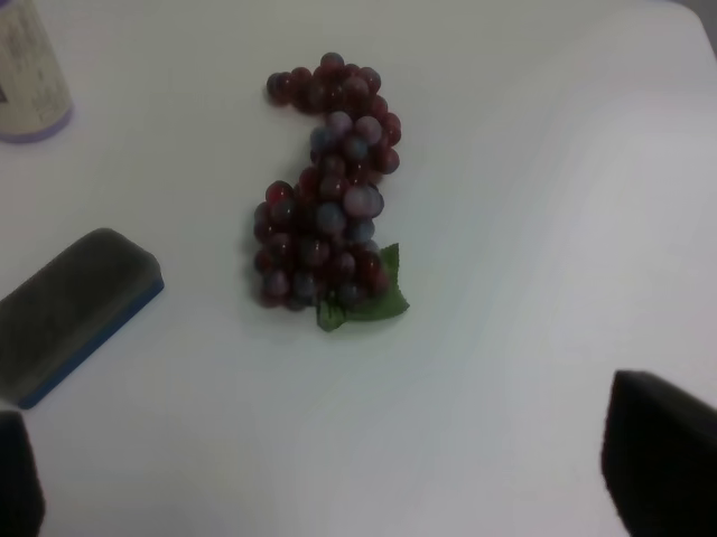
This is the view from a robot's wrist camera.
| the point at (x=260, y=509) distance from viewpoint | 0.364 metres |
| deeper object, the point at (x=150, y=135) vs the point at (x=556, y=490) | the point at (x=150, y=135) |
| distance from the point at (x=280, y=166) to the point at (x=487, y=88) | 0.185 metres |
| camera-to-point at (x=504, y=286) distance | 0.450 metres |
